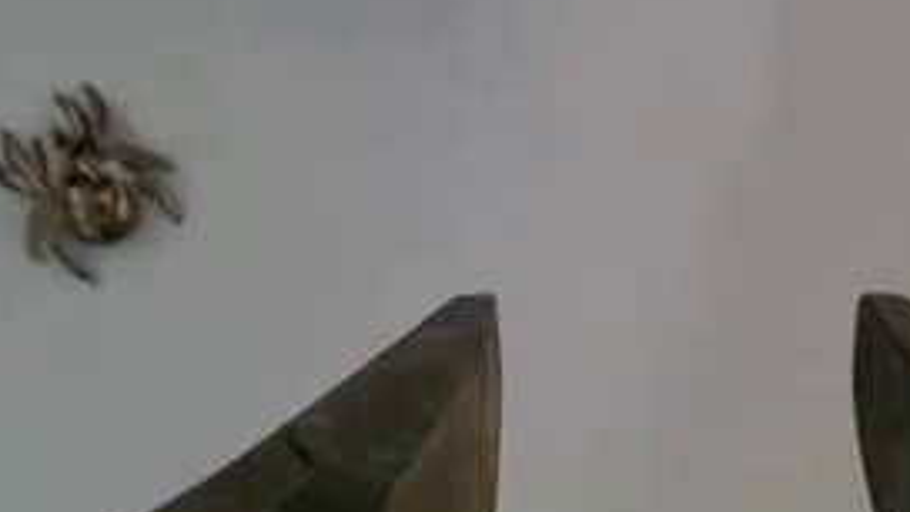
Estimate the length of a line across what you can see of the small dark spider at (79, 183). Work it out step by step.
Physical span ≈ 2.2 cm
Opposite edges: (27, 221), (133, 145)
Apparent span = √((133 - 27)² + (221 - 145)²) = 130 px
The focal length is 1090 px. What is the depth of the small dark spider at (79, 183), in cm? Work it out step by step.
Distance = focal length · physical span / apparent span = 1090 · 2.2 / 130 = 18.4 cm
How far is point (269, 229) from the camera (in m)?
0.20
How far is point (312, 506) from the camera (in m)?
0.06
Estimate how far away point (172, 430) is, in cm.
19.0
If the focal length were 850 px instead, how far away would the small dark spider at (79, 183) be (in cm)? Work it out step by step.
Distance = focal length · physical span / apparent span = 850 · 2.2 / 130 = 14.4 cm
